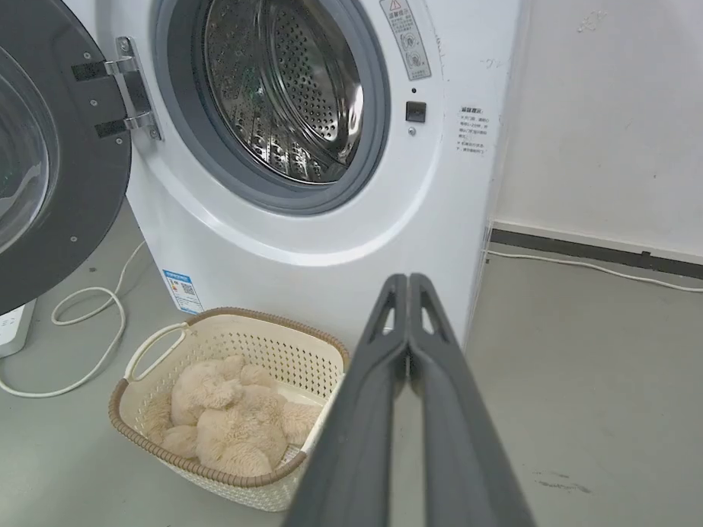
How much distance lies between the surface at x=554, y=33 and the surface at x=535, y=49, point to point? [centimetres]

Approximately 4.3 centimetres.

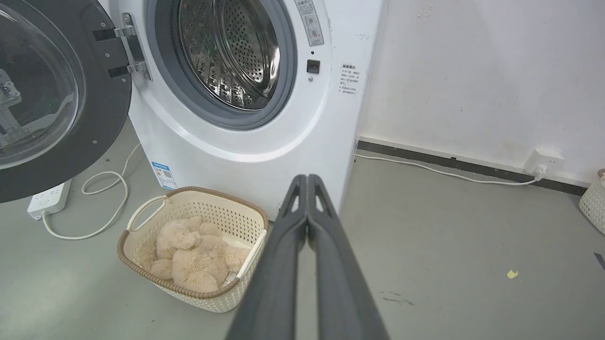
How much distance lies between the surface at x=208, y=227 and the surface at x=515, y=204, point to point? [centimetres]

Approximately 104.6 centimetres.

